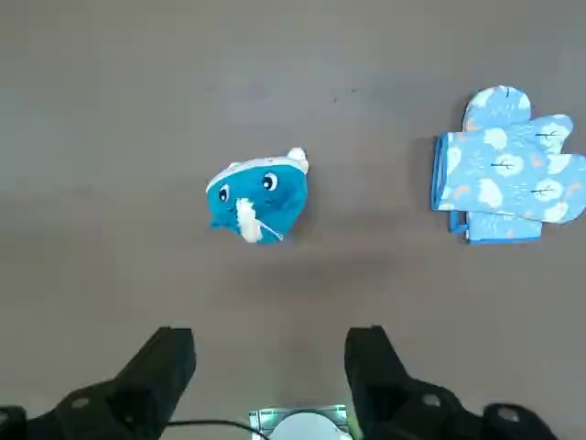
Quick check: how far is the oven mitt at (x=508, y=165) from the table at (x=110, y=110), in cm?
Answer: 66.5 centimeters.
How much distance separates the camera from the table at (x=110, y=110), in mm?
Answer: 594 millimeters.
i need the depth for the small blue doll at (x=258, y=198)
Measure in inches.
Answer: 17.2 inches.
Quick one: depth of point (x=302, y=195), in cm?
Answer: 47.8 centimeters.
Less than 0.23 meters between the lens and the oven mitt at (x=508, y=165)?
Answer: No.
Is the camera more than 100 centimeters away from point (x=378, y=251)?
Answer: No.
